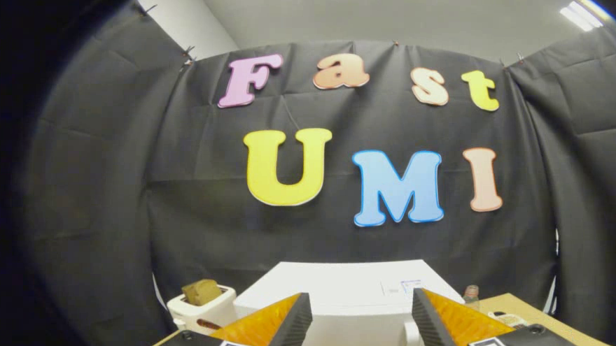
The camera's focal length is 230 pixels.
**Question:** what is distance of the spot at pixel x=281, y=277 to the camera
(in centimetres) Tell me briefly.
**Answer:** About 49.1 cm.

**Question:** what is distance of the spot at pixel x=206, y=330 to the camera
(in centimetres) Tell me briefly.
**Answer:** About 39.4 cm.

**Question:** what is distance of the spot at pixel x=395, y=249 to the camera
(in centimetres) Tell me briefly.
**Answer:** About 74.2 cm.

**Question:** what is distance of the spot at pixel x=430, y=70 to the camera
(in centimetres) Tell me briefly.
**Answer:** About 92.6 cm.

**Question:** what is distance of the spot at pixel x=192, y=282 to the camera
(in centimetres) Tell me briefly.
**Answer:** About 73.5 cm.

